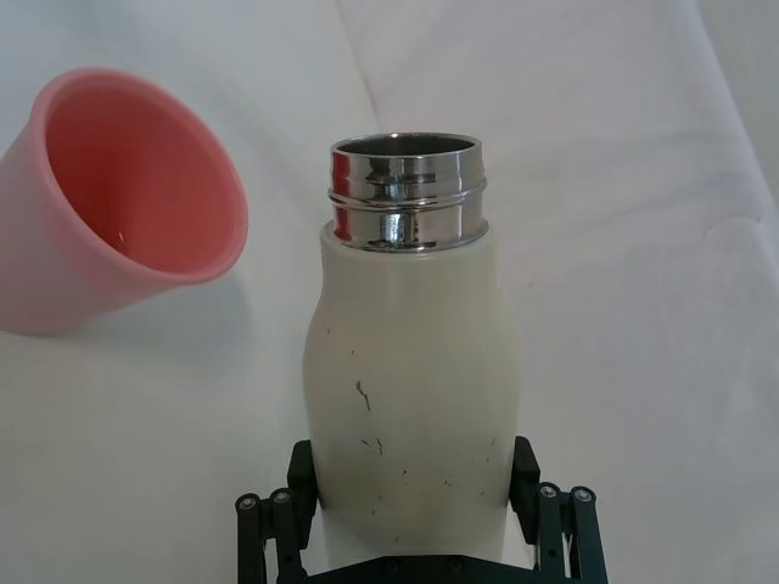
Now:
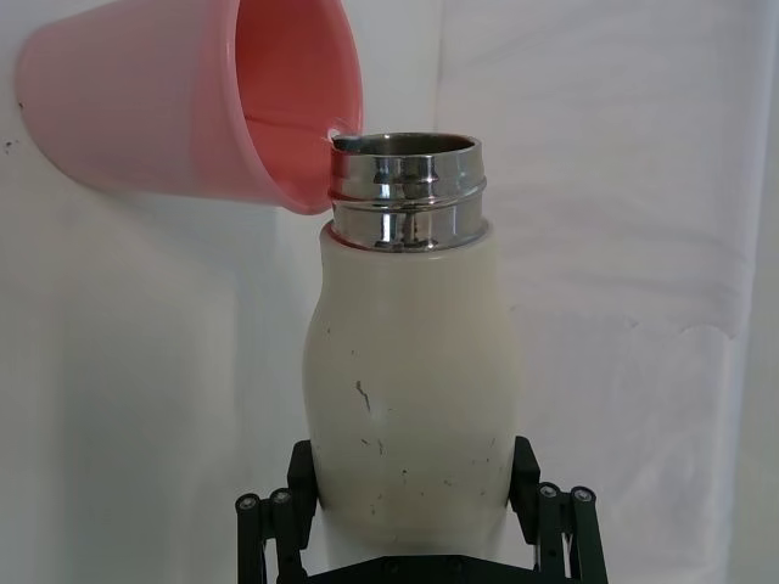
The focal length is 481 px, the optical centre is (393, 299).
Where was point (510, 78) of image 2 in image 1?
[436, 77]
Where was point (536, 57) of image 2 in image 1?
[450, 48]
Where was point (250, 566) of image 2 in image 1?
on the gripper
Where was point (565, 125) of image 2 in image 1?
[503, 95]
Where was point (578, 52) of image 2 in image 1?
[486, 25]
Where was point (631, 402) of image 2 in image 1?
[685, 325]
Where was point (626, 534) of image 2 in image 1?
[744, 462]
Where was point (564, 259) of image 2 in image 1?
[557, 217]
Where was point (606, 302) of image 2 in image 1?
[616, 239]
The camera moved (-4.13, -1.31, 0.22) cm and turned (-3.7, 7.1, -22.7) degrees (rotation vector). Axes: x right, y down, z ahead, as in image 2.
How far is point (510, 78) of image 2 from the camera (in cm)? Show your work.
Same point in image 1: (436, 77)
Lens distortion: small
Without the rotation = (436, 77) rotated by (3.7, -7.1, 22.7) degrees = (468, 66)
Shift in x = 468 - 510 = -42 px
Pixels from centre = 468 - 393 = 75 px
Depth = (focal length · move right - pixels from centre · move ahead) / shift = (481 · (-4.13) - 75 · 0.22) / (-42) = (-1986.53 - 16.5) / (-42) = -2003.03 / (-42) = 47.7 cm
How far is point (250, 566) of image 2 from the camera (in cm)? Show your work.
Same point in image 1: it moves with the camera, so can't triangulate
Depth by eye ≈ 12.8 cm
